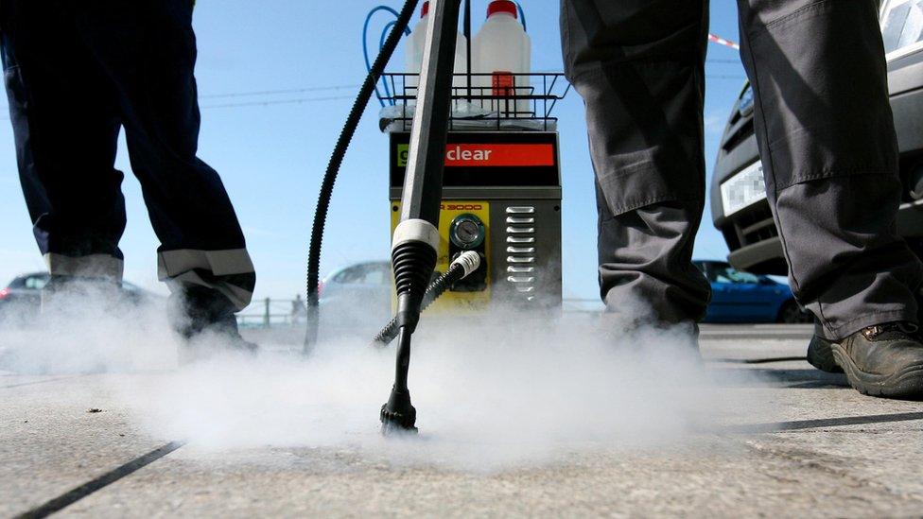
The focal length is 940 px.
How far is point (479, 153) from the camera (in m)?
2.376
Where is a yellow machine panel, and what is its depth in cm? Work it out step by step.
Position in the image: (444, 255)
Opposite edges: (447, 200), (462, 309)
Apparent size = sqrt((462 - 447)**2 + (309 - 200)**2) = 110 px
Physical size ~ 27.1 cm
Distance from the camera = focal length * physical size / apparent size = 940 * 27.1 / 110 = 231.6 cm
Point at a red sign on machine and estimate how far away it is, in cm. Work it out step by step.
Position in the image: (499, 155)
Opposite edges: (445, 155), (553, 154)
Apparent size = sqrt((553 - 445)**2 + (155 - 154)**2) = 108 px
Physical size ~ 27.4 cm
Distance from the camera = focal length * physical size / apparent size = 940 * 27.4 / 108 = 238.5 cm
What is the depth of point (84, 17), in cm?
209.8
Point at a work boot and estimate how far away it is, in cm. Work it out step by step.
Position in the image: (207, 319)
Opposite edges: (171, 294), (255, 352)
Apparent size = sqrt((255 - 171)**2 + (352 - 294)**2) = 102 px
Physical size ~ 23.3 cm
Distance from the camera = focal length * physical size / apparent size = 940 * 23.3 / 102 = 214.7 cm
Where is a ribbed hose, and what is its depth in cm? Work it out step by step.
Position in the image: (426, 303)
Opposite edges: (373, 345), (462, 267)
Apparent size = sqrt((462 - 373)**2 + (345 - 267)**2) = 118 px
Physical size ~ 25.9 cm
Distance from the camera = focal length * physical size / apparent size = 940 * 25.9 / 118 = 206.3 cm
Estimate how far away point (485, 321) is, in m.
2.295
